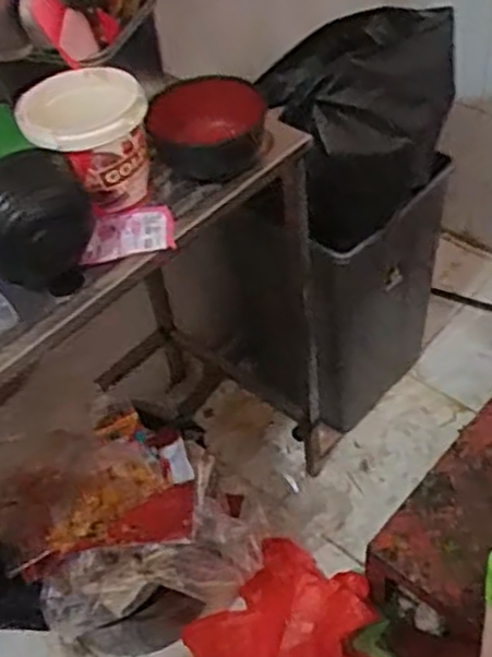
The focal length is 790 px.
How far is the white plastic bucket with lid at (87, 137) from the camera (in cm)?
89.6
